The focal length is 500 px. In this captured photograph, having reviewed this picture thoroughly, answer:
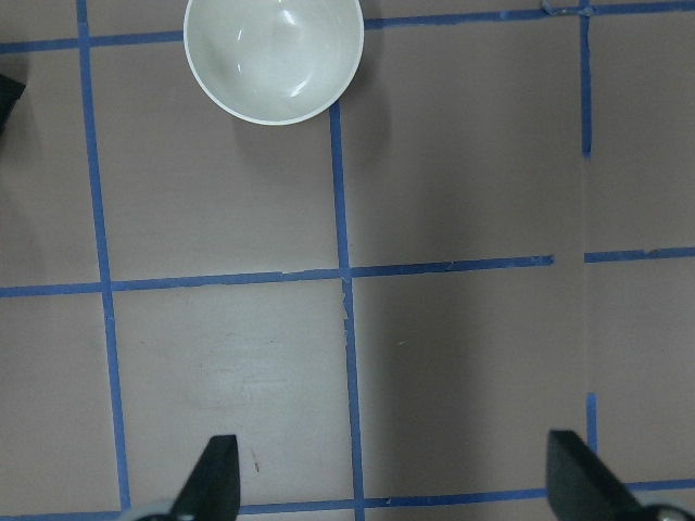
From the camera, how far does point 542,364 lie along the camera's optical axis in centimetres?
50.7

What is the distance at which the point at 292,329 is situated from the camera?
50.6 cm

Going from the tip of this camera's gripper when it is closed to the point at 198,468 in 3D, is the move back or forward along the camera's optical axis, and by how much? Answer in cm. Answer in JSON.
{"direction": "back", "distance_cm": 3.5}

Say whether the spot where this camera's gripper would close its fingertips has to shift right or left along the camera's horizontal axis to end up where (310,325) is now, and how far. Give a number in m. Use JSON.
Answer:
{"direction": "left", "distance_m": 0.053}

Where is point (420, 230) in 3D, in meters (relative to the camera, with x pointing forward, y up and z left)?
(0.498, 0.032, -0.070)

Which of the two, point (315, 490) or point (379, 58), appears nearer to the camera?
point (379, 58)

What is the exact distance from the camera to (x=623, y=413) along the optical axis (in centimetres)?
51.0

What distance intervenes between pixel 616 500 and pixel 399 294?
39.4 cm

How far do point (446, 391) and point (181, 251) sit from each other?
30.0 cm

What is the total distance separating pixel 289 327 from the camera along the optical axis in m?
0.505

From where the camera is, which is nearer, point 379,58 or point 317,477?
point 379,58

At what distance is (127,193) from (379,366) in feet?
0.994

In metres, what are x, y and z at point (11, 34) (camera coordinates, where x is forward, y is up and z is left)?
(0.484, 0.221, 0.328)

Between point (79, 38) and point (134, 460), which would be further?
point (134, 460)

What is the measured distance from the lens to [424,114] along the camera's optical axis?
1.605ft

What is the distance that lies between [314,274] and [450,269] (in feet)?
0.443

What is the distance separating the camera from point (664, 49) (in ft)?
1.585

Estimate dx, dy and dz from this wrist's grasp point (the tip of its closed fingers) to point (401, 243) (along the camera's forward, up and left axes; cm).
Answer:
(33.9, 7.6, -3.8)

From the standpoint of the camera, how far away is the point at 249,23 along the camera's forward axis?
467 millimetres

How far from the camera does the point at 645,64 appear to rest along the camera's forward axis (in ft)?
1.589

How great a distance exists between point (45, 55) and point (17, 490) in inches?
17.34

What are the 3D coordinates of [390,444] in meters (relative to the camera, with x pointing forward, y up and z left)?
(0.514, -0.186, -0.041)

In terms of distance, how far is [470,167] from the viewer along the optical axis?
0.493 meters

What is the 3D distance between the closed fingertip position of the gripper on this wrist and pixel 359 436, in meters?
0.373

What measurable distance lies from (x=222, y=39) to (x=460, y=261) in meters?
0.304
